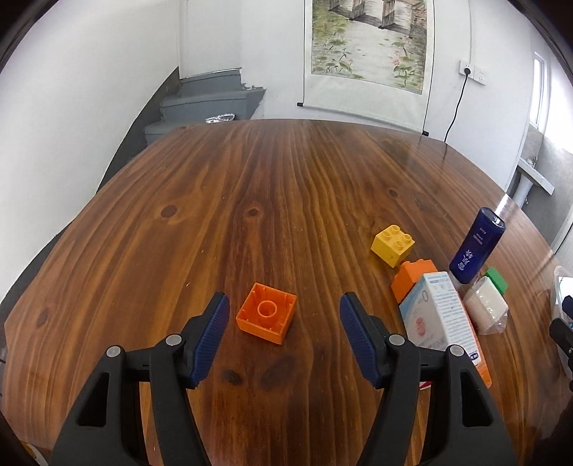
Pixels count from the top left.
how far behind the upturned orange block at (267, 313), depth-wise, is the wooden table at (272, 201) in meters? about 0.121 m
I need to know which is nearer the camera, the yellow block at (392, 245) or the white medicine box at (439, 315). the white medicine box
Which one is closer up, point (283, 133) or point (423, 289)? point (423, 289)
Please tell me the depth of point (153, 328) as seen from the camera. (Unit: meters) about 0.141 m
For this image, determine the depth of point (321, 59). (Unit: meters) about 0.934 m
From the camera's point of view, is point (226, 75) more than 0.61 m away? yes
